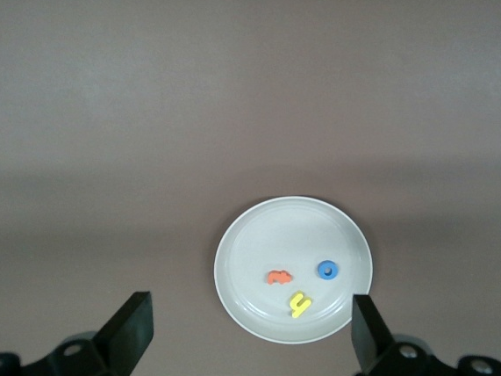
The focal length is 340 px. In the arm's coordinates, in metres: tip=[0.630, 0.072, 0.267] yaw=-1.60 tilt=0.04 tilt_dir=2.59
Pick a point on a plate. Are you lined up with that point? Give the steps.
Plate: pixel (272, 250)
Where the gripper would land: (271, 193)
Error right in the image ≈ 0.000 m
Error up in the image ≈ -0.075 m
Image right, in the arm's axes = (cos(yaw), sin(yaw)) = (cos(-1.60), sin(-1.60)) = (-0.029, -1.000)
Image up, in the arm's axes = (-sin(yaw), cos(yaw)) = (1.000, -0.029)
Move = error right × image right + error up × image up = 0.000 × (-0.029, -1.000) + (-0.075) × (1.000, -0.029) = (-0.075, 0.002) m
Target = tip + move = (0.630, 0.072) + (-0.075, 0.002) = (0.555, 0.074) m
Distance to move = √((-0.075)² + 0.002²) = 0.075 m
Lined up (within 0.02 m)? 0.075 ≥ 0.02, so no
